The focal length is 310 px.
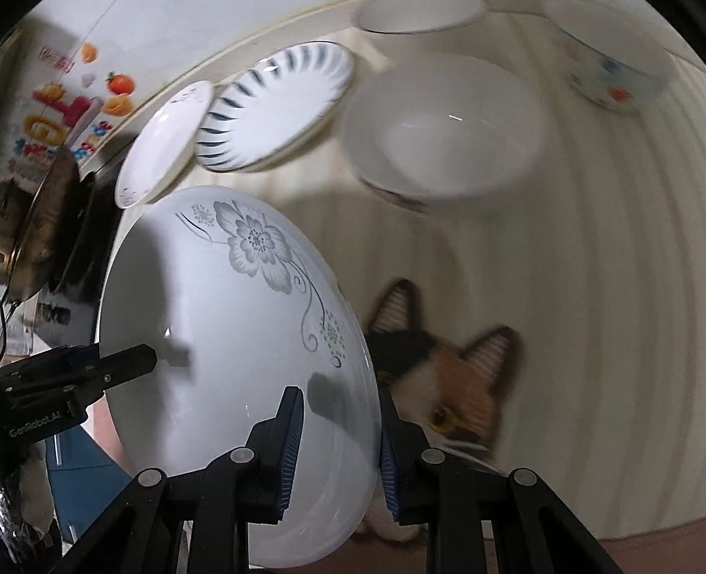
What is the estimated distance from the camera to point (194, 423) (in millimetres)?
158

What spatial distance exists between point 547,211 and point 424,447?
158 millimetres

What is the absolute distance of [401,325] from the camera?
0.18m

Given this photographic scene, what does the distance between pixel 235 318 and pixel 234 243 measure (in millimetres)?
38

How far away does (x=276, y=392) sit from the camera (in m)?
0.13

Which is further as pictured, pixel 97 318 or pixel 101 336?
pixel 97 318

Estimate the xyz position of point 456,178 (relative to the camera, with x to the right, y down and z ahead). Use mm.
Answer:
(68, -71, 186)

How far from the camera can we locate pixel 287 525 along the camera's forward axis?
10.4 centimetres

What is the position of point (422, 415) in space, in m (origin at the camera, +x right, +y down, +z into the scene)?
(0.039, 0.070, 0.158)

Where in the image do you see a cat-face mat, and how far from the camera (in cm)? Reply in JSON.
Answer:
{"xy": [443, 373], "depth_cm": 16.0}

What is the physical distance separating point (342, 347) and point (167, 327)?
0.450 ft

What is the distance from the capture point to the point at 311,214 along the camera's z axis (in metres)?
0.22

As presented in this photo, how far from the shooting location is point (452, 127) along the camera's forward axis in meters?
0.20

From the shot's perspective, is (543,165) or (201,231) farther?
(543,165)

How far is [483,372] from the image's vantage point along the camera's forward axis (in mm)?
152

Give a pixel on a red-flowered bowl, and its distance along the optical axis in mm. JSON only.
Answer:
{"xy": [443, 127], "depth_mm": 199}

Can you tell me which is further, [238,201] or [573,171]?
[573,171]

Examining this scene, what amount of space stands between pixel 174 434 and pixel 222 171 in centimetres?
22.5

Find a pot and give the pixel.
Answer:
(26, 227)

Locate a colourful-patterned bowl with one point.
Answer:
[609, 62]

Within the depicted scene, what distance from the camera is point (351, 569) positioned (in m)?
0.14
